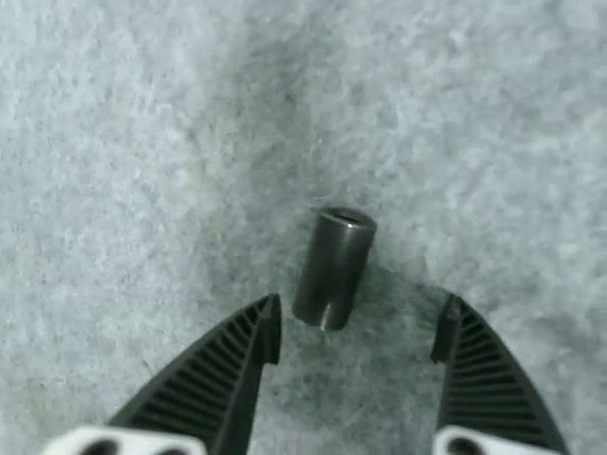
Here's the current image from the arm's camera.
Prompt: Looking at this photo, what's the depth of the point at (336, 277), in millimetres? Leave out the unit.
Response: 112

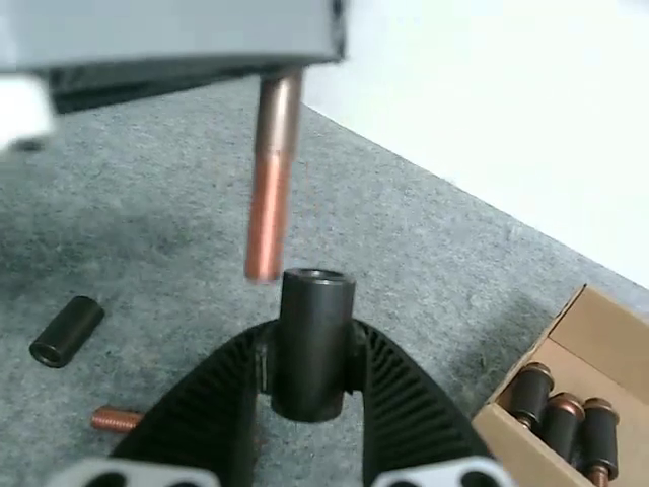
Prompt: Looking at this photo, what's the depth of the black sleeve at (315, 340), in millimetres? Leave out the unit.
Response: 114

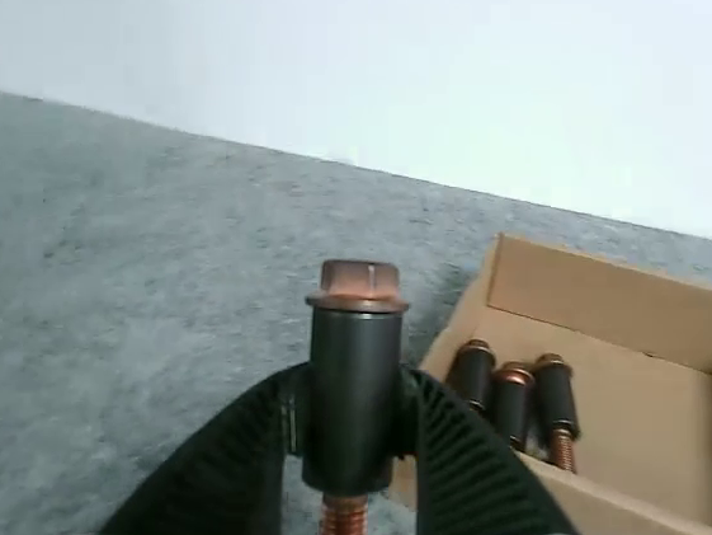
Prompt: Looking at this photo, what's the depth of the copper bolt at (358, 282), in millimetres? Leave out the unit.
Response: 117

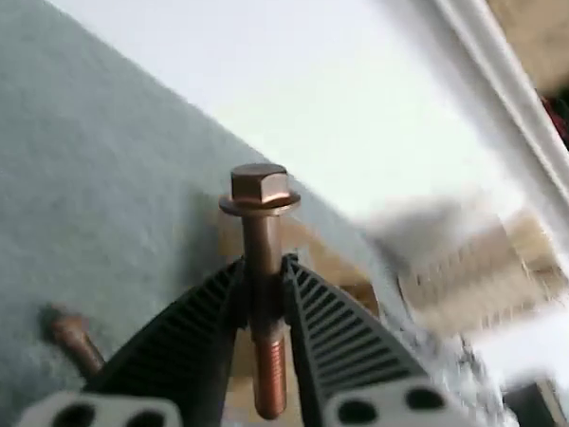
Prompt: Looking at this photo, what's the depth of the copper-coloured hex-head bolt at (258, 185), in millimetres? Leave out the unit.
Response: 101

